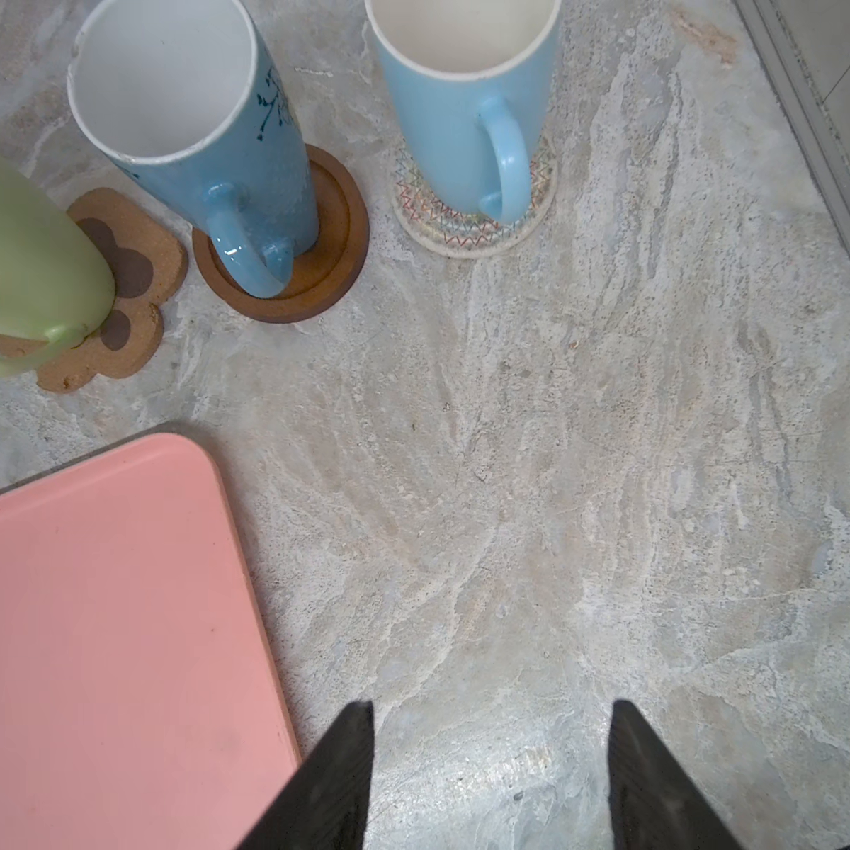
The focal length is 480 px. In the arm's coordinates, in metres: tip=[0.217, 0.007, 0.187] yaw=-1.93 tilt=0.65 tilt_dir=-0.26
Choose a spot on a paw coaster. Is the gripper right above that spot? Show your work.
Paw coaster: pixel (133, 295)
Spot straight below the gripper: (497, 613)
Error right in the picture ≈ -0.227 m
Error up in the picture ≈ 0.183 m
Picture right, in the arm's axes = (cos(yaw), sin(yaw)) = (cos(-1.93), sin(-1.93)) = (-0.352, -0.936)
Picture up, in the arm's axes = (-sin(yaw), cos(yaw)) = (0.936, -0.352)
Move = error right * picture right + error up * picture up = -0.227 * (-0.352, -0.936) + 0.183 * (0.936, -0.352) = (0.251, 0.148) m
Target = tip + move = (0.217, 0.007) + (0.251, 0.148) = (0.468, 0.155) m
Distance to move = sqrt(0.251^2 + 0.148^2) = 0.291 m
Lined up (within 0.02 m)? 0.291 >= 0.02, so no
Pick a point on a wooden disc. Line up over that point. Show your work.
Wooden disc: pixel (331, 242)
Spot straight below the gripper: (497, 613)
Error right in the picture ≈ -0.100 m
Error up in the picture ≈ 0.208 m
Picture right, in the arm's axes = (cos(yaw), sin(yaw)) = (cos(-1.93), sin(-1.93)) = (-0.352, -0.936)
Picture up, in the arm's axes = (-sin(yaw), cos(yaw)) = (0.936, -0.352)
Move = error right * picture right + error up * picture up = -0.100 * (-0.352, -0.936) + 0.208 * (0.936, -0.352) = (0.230, 0.020) m
Target = tip + move = (0.217, 0.007) + (0.230, 0.020) = (0.447, 0.027) m
Distance to move = sqrt(0.230^2 + 0.020^2) = 0.231 m
Already lined up (within 0.02 m)? 0.231 >= 0.02, so no
